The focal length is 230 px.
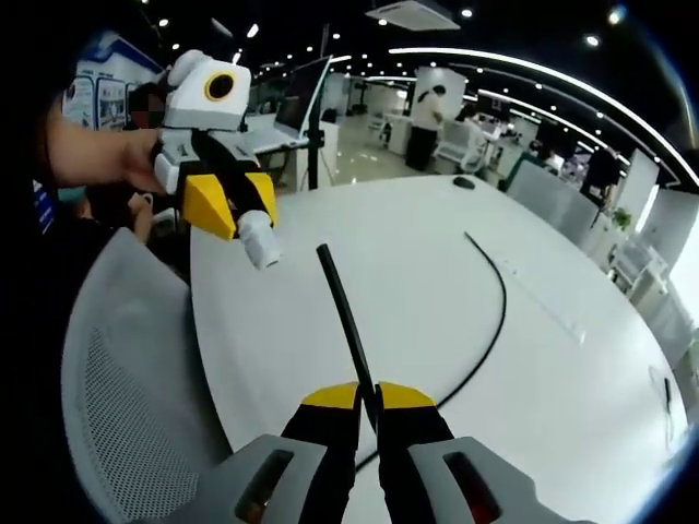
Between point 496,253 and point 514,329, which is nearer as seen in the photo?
point 514,329

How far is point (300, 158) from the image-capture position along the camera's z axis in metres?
1.751

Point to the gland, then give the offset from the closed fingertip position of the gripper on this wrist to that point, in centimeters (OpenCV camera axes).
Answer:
[259, 241], offset (-5.6, -7.7, -1.6)

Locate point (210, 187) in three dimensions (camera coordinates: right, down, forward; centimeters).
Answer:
(-8.5, -4.8, 10.4)

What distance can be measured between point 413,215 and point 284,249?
1.087 ft

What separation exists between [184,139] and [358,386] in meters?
0.208

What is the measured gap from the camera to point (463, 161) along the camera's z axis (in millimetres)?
2285

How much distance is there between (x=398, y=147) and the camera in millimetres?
3652

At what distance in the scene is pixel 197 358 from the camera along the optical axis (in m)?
0.245

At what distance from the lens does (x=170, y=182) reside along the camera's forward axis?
0.102 metres

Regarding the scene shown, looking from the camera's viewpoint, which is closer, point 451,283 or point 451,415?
point 451,415

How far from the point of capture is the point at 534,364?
278mm

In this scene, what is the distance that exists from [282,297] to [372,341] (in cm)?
14.9

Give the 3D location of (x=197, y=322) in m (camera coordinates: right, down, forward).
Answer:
(-0.242, 0.076, 0.273)

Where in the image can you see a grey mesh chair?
(121,382)

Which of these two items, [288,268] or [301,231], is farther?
[301,231]

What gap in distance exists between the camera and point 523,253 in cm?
51.8

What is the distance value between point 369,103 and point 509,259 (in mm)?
5830

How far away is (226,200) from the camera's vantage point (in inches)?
4.30
